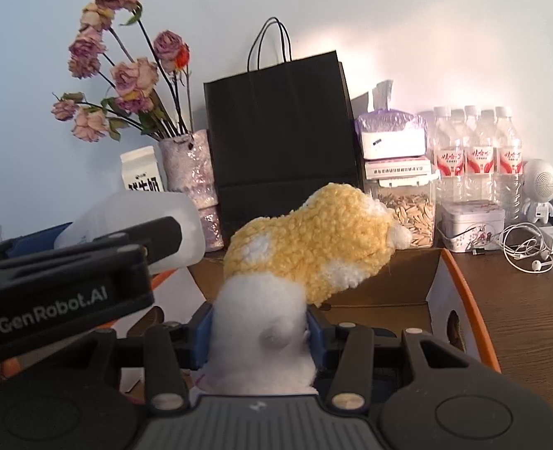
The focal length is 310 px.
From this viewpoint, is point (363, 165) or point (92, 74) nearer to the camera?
point (363, 165)

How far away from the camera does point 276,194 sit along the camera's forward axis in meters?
0.527

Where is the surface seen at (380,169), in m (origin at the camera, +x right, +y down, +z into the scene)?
(0.148, -0.079, 0.418)

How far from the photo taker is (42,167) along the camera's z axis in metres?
0.889

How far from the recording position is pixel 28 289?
0.060 metres

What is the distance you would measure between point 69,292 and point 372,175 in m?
0.410

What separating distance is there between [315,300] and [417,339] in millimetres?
61

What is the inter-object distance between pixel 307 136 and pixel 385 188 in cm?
14.6

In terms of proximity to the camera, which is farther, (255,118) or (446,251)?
(255,118)

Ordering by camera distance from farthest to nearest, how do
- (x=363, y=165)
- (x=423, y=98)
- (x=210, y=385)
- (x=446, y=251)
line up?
(x=423, y=98) > (x=363, y=165) > (x=446, y=251) > (x=210, y=385)

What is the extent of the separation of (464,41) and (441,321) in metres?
0.505

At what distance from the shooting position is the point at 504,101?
0.433 metres

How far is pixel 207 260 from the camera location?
0.389m

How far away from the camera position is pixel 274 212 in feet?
1.767

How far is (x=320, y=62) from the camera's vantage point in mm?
426

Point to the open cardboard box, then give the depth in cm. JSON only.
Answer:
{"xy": [441, 300], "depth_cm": 27.3}

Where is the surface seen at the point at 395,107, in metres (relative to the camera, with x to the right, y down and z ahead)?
(0.223, -0.219, 0.513)

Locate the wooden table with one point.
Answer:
(540, 312)

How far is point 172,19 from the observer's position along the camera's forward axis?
1.881 feet
